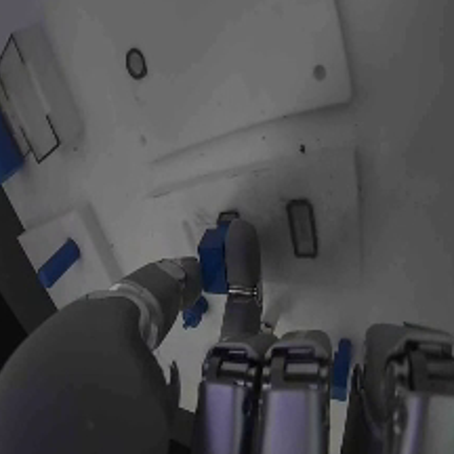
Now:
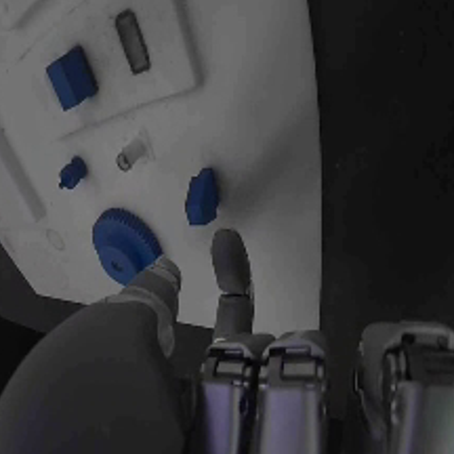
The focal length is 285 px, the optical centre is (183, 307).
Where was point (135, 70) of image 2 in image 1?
[298, 254]
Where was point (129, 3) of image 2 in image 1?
[307, 193]
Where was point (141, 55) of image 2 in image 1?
[309, 244]
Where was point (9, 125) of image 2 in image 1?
[120, 244]
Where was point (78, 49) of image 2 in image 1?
[236, 216]
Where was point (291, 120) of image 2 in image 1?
[434, 321]
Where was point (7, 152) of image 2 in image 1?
[114, 269]
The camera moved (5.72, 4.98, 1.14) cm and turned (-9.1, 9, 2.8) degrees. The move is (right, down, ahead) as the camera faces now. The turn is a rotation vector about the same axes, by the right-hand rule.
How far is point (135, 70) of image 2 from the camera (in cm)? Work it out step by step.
Match in image 1: (298, 254)
Lens distortion: too large to triangulate
Depth by eye ≈ 12.1 cm
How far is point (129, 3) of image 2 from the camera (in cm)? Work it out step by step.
Match in image 1: (307, 193)
Lens distortion: too large to triangulate
Depth by eye ≈ 9.8 cm
